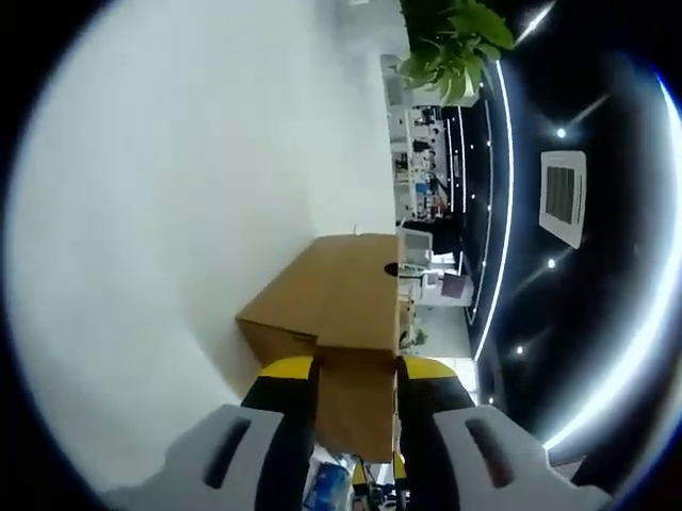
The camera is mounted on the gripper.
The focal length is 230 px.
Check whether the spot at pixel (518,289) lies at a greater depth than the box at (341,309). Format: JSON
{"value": true}
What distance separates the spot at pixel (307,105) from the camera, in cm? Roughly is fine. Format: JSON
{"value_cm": 22}
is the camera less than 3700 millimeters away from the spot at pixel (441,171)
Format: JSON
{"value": false}
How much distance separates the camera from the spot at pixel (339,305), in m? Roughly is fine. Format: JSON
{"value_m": 0.14}
